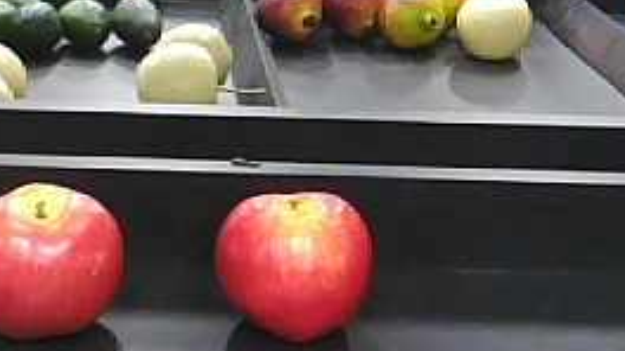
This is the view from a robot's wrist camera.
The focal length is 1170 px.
camera depth of the deep-red apple located at (x=294, y=254) (meters) = 0.697
the deep-red apple located at (x=294, y=254) breadth (meters) = 0.095
